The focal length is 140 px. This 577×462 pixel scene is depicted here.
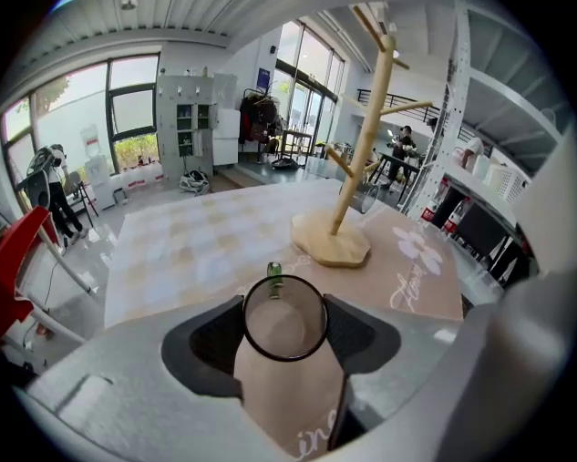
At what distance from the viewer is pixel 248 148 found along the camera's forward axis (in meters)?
2.790

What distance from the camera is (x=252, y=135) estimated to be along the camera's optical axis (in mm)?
2457

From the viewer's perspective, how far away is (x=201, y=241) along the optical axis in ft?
0.648

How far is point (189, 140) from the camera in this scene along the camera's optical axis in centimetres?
174.5

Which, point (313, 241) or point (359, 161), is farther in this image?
point (313, 241)

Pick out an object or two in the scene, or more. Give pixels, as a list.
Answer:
- clear glass cup [284,316]
- green handle [273,271]

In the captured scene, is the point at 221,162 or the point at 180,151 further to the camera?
the point at 221,162

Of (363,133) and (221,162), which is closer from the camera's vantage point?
(363,133)

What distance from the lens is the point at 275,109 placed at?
7.474ft

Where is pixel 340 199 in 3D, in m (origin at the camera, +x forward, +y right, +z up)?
(0.212, 0.084, 0.052)

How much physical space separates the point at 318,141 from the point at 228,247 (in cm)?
612.8

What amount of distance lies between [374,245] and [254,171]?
2.356 metres

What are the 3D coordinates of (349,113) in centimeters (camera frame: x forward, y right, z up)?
(426.0, 247.1, 473.1)

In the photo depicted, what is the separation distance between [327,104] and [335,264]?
20.683ft

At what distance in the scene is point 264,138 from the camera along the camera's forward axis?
254.9 cm

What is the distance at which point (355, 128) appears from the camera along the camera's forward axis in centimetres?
455.6

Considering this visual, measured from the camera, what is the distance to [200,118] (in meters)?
1.660

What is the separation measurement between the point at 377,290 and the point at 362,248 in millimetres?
80
